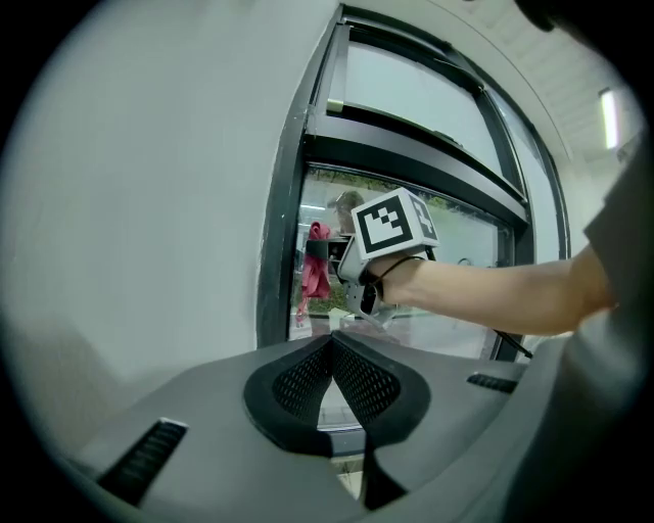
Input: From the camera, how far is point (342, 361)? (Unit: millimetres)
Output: 88 millimetres
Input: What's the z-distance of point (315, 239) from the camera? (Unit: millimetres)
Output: 273 millimetres
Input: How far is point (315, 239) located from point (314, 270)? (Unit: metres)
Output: 0.055 metres
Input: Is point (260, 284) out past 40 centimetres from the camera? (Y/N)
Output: N
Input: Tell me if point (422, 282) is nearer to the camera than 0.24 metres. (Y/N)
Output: Y
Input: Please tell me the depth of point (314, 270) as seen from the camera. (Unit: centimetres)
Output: 27.1 centimetres
